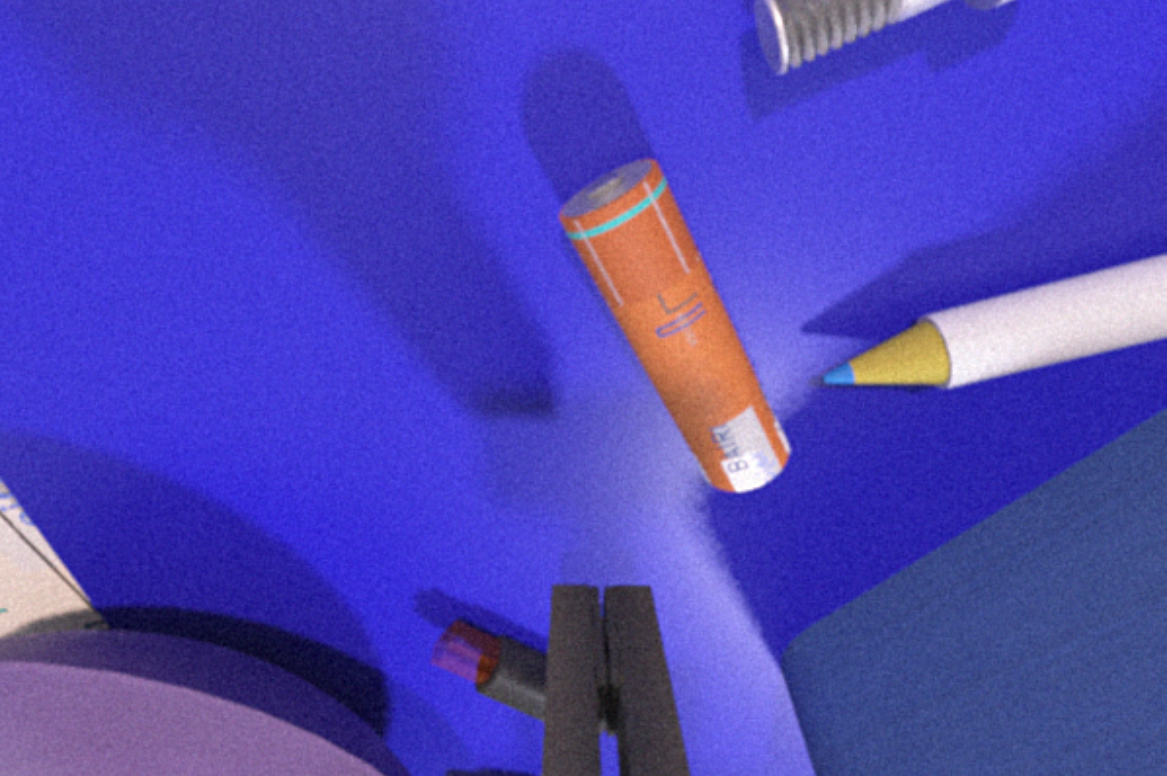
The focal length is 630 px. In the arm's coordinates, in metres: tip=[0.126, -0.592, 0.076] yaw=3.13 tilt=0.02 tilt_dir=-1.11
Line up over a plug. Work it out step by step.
Plug: pixel (496, 667)
Spot straight below the gripper: (592, 497)
Offset right in the picture ≈ -0.024 m
Offset up in the picture ≈ -0.051 m
Picture right, in the arm's axes = (cos(yaw), sin(yaw)) = (cos(3.13), sin(3.13)) = (-1.000, 0.012)
Picture up, in the arm's axes = (-sin(yaw), cos(yaw)) = (-0.012, -1.000)
Move = offset right × picture right + offset up × picture up = -0.024 × (-1.000, 0.012) + (-0.051) × (-0.012, -1.000) = (0.025, 0.051) m
Target = tip + move = (0.126, -0.592) + (0.025, 0.051) = (0.151, -0.541) m
Length of the move = √(0.025² + 0.051²) = 0.057 m
Lined up before the move (within 0.02 m)? 0.057 ≥ 0.02, so no
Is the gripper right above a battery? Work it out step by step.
Battery: pixel (676, 322)
Spot straight below the gripper: (592, 497)
Offset right in the picture ≈ 0.011 m
Offset up in the picture ≈ 0.055 m
Picture right, in the arm's axes = (cos(yaw), sin(yaw)) = (cos(3.13), sin(3.13)) = (-1.000, 0.012)
Picture up, in the arm's axes = (-sin(yaw), cos(yaw)) = (-0.012, -1.000)
Move = offset right × picture right + offset up × picture up = 0.011 × (-1.000, 0.012) + 0.055 × (-0.012, -1.000) = (-0.012, -0.055) m
Target = tip + move = (0.126, -0.592) + (-0.012, -0.055) = (0.114, -0.647) m
Length of the move = √((-0.012)² + (-0.055)²) = 0.056 m
Lined up (within 0.02 m)? 0.056 ≥ 0.02, so no
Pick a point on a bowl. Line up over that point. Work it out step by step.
Bowl: pixel (149, 755)
Spot straight below the gripper: (592, 497)
Offset right in the picture ≈ -0.145 m
Offset up in the picture ≈ -0.115 m
Picture right, in the arm's axes = (cos(yaw), sin(yaw)) = (cos(3.13), sin(3.13)) = (-1.000, 0.012)
Picture up, in the arm's axes = (-sin(yaw), cos(yaw)) = (-0.012, -1.000)
Move = offset right × picture right + offset up × picture up = -0.145 × (-1.000, 0.012) + (-0.115) × (-0.012, -1.000) = (0.146, 0.113) m
Target = tip + move = (0.126, -0.592) + (0.146, 0.113) = (0.272, -0.479) m
Length of the move = √(0.146² + 0.113²) = 0.185 m
Lined up before the move (within 0.02 m)? 0.185 ≥ 0.02, so no
